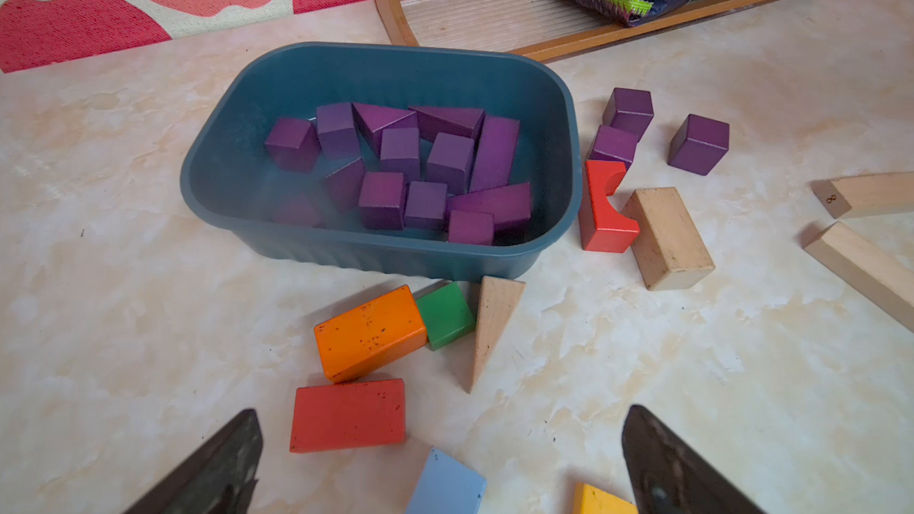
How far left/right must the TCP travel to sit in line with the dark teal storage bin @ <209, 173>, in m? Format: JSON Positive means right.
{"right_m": -0.150}

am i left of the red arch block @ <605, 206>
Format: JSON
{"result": true}

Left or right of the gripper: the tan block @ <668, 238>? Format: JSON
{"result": "right"}

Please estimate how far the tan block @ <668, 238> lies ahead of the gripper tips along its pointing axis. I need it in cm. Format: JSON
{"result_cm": 13.5}

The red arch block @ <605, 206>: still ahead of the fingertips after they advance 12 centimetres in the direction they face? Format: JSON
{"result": true}

